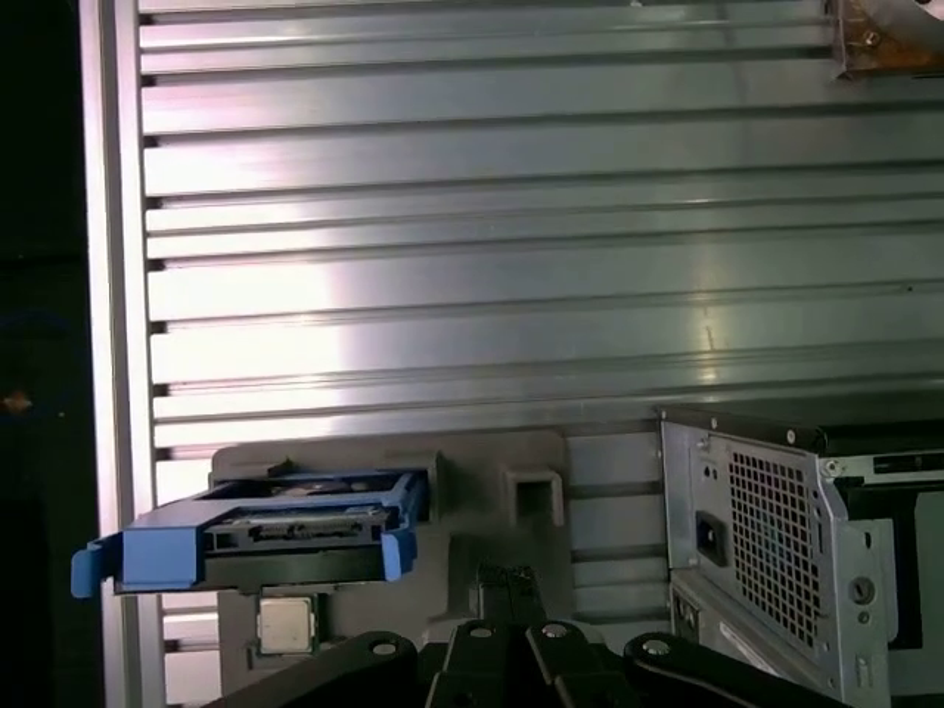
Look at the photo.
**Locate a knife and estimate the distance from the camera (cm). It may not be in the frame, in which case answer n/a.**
n/a

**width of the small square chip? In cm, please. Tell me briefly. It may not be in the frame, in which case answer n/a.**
Just about 3.4 cm.

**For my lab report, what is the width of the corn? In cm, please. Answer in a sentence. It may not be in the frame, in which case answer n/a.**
n/a

